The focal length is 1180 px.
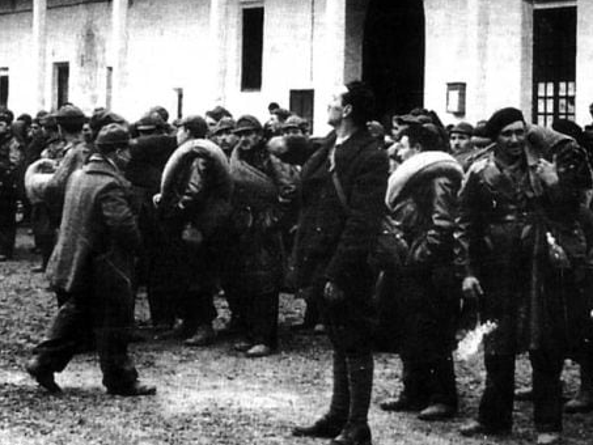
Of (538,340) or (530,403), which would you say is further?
(530,403)

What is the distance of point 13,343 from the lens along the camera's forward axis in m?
9.40

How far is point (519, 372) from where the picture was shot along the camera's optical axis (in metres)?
8.78

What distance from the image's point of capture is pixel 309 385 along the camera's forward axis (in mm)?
8078

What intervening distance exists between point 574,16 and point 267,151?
10.1 metres

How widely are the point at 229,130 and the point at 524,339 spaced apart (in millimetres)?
4582

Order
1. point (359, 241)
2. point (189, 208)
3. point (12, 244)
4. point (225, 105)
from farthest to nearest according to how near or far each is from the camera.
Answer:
point (225, 105) > point (12, 244) > point (189, 208) > point (359, 241)

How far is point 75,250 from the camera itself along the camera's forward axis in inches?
295

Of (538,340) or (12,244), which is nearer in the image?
(538,340)

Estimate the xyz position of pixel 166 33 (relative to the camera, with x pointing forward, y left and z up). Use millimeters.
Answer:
(26885, 2956, 4315)

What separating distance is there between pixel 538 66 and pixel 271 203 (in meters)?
10.6

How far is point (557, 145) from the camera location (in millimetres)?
6594

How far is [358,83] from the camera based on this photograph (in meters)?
6.38

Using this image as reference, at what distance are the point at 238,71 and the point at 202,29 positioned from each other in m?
1.71

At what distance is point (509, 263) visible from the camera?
654cm

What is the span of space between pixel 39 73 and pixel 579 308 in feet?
64.8

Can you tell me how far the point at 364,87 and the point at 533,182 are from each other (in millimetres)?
1083

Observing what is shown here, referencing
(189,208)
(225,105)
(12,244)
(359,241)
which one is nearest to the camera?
(359,241)

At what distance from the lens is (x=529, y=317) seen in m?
6.47

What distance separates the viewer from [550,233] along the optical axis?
256 inches

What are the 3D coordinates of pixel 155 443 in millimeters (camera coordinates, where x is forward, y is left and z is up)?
(6380, 765, -1194)

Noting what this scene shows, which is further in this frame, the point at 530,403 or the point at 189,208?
the point at 189,208

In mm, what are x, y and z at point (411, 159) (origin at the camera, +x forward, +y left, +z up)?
(7553, -738, 407)
